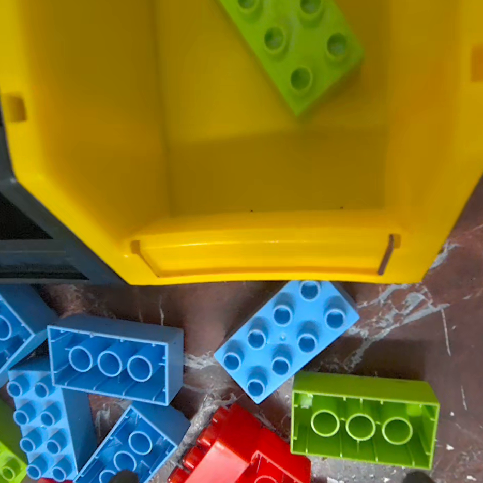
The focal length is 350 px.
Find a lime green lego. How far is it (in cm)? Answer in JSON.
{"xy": [363, 419], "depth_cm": 16.9}
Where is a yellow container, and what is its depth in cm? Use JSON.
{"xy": [163, 150], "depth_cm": 16.3}
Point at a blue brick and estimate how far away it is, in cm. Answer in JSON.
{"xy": [1, 331], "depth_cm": 18.6}
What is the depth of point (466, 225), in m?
0.154
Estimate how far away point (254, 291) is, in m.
0.180
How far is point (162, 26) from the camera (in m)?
0.153
